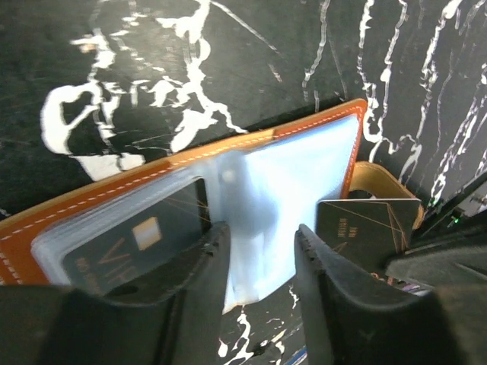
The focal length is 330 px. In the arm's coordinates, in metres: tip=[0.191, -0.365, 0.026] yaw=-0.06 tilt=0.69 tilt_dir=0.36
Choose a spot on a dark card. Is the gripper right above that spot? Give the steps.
Dark card: at (146, 239)
Spot straight below the gripper: (259, 224)
Error right in the picture ≈ -0.049 m
Error up in the picture ≈ 0.018 m, after correcting for the viewing angle (in raw pixels, the point is below the landing spot)
Picture right, in the arm's axes = (cos(yaw), sin(yaw)) = (cos(-0.06), sin(-0.06)) = (0.998, -0.060)
Picture up, in the arm's axes = (-sin(yaw), cos(yaw)) = (0.060, 0.998)
Move = error right * picture right + error up * picture up = -0.049 * (0.998, -0.060) + 0.018 * (0.060, 0.998) = (-0.048, 0.021) m
New position = tip + move = (0.191, -0.365) + (-0.048, 0.021) = (0.143, -0.344) m
Length of the move = sqrt((-0.048)^2 + 0.021^2) = 0.052 m
Lined up (within 0.02 m)? 0.052 >= 0.02, so no
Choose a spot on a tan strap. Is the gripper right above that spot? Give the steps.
Tan strap: at (372, 179)
Spot straight below the gripper: (259, 224)
Error right in the picture ≈ 0.080 m
Error up in the picture ≈ -0.006 m, after correcting for the viewing angle (in raw pixels, the point is above the landing spot)
Picture right, in the arm's axes = (cos(yaw), sin(yaw)) = (cos(-0.06), sin(-0.06)) = (0.998, -0.060)
Picture up, in the arm's axes = (-sin(yaw), cos(yaw)) = (0.060, 0.998)
Move = error right * picture right + error up * picture up = 0.080 * (0.998, -0.060) + (-0.006) * (0.060, 0.998) = (0.079, -0.011) m
New position = tip + move = (0.191, -0.365) + (0.079, -0.011) = (0.270, -0.376) m
Length of the move = sqrt(0.079^2 + (-0.011)^2) = 0.080 m
Lined up (within 0.02 m)? 0.080 >= 0.02, so no
